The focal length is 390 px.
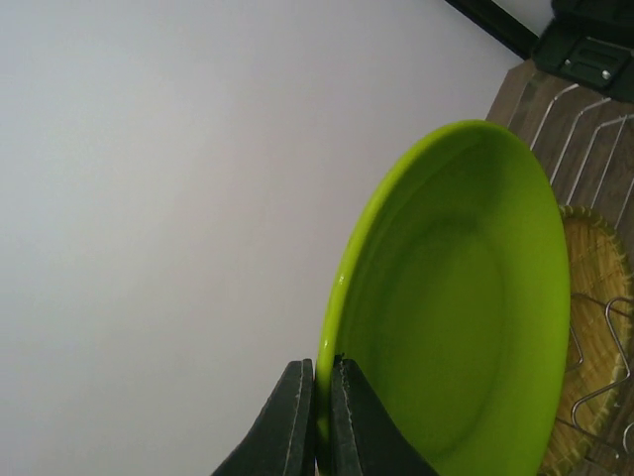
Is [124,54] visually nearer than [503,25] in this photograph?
Yes

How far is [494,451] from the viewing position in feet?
0.53

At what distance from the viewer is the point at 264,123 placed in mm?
605

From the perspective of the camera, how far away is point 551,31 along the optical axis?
0.711 feet

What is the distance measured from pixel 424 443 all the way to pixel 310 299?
19.53 inches

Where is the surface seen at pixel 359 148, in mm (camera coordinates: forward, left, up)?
(640, -63, 153)

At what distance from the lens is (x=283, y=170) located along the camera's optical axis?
0.61 m

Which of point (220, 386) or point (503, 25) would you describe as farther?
point (503, 25)

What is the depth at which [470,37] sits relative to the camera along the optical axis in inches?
26.51

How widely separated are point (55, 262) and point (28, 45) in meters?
0.30

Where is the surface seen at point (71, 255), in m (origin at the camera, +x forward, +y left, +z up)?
(0.555, 0.360, -0.020)

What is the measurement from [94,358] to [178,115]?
381mm

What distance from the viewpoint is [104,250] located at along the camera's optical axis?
0.56 meters

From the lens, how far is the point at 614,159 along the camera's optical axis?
39.0 centimetres

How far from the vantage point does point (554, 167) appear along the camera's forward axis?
466 millimetres

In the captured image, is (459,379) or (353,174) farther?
(353,174)

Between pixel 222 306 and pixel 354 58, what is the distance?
0.45m
